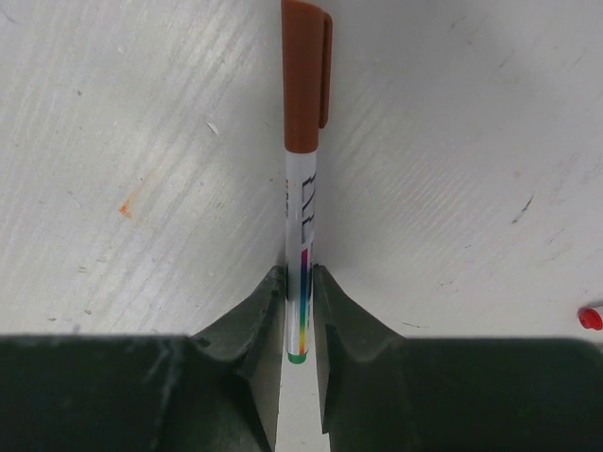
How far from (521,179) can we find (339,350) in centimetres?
10.8

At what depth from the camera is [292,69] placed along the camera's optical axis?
0.108 m

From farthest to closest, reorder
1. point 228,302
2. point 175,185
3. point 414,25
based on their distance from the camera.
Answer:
point 228,302, point 175,185, point 414,25

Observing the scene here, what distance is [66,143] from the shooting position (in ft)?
0.393

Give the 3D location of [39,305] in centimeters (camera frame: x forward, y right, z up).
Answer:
(15.3, -11.2, -3.3)

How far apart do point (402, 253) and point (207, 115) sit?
0.091 meters

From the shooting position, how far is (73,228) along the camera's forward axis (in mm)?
136

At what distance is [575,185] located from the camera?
137 millimetres

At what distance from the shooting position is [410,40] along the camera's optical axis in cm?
10.9

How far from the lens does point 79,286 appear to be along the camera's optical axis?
5.88 inches

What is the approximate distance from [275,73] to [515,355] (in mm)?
102

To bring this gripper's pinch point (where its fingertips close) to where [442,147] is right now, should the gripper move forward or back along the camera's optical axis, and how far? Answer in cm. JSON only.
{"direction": "back", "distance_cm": 2.2}

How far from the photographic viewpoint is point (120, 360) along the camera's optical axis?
33 millimetres

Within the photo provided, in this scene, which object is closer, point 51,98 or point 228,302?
point 51,98

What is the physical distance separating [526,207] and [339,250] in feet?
0.243

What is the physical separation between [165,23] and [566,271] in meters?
0.181

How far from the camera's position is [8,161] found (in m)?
0.122

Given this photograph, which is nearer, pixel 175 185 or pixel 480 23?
pixel 480 23

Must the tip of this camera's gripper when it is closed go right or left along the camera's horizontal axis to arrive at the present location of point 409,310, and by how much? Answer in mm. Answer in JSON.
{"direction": "right", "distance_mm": 49}

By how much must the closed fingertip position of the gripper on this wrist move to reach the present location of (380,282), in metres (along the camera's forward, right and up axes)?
(0.007, 0.034, -0.005)

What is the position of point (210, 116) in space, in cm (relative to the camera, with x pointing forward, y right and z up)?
(11.8, -3.0, 3.6)

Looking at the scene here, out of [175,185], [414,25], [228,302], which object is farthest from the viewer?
[228,302]

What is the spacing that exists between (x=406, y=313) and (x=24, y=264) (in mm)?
160

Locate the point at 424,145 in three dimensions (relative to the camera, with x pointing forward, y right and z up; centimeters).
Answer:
(12.6, 4.2, 2.9)

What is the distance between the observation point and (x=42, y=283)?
0.485ft

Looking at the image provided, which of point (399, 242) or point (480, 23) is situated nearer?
point (480, 23)

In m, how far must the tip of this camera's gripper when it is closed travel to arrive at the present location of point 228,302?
0.035
